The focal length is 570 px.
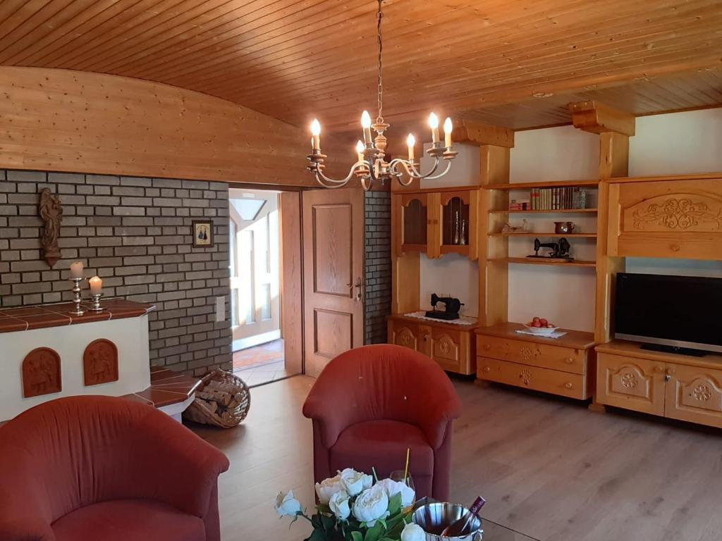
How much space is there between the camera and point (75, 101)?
4.07 metres

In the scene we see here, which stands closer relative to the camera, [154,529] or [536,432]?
[154,529]

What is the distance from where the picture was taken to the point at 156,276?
4.68 m

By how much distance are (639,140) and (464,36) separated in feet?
7.69

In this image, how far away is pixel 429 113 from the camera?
451cm

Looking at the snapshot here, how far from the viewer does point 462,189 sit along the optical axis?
5.36 meters

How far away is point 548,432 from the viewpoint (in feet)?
13.6

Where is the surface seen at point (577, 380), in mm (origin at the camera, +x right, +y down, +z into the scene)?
(1735, 878, 4590)

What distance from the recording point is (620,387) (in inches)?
174

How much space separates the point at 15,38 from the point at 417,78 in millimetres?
2397

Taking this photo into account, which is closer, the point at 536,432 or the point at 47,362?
the point at 47,362

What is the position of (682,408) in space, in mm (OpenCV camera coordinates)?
(2307, 993, 4109)

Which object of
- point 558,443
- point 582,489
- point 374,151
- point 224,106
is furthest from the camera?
point 224,106

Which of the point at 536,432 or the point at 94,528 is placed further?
the point at 536,432

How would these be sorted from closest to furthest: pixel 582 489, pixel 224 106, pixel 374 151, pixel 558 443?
pixel 374 151 → pixel 582 489 → pixel 558 443 → pixel 224 106

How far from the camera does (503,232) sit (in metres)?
5.27

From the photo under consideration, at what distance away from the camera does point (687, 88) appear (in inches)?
150

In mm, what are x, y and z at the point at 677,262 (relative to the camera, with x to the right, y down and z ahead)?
(2463, -63, 4457)

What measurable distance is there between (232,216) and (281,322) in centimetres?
158

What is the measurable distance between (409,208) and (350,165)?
80 cm

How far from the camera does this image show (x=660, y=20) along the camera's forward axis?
274 centimetres

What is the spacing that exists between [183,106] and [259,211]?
2.75 m

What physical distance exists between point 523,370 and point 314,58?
121 inches
